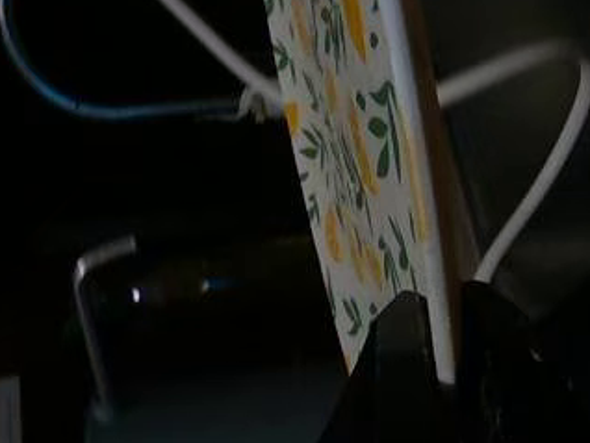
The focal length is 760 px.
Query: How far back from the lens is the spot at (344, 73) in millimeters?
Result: Approx. 133 mm
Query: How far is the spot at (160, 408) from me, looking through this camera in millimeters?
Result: Approx. 475 mm
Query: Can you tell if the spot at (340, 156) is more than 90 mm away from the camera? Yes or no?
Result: Yes
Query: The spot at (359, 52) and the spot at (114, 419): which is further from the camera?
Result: The spot at (114, 419)
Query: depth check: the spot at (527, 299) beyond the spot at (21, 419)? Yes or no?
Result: No
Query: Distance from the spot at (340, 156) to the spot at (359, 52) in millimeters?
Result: Approx. 33 mm
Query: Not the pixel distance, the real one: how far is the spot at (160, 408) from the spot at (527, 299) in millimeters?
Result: Approx. 242 mm
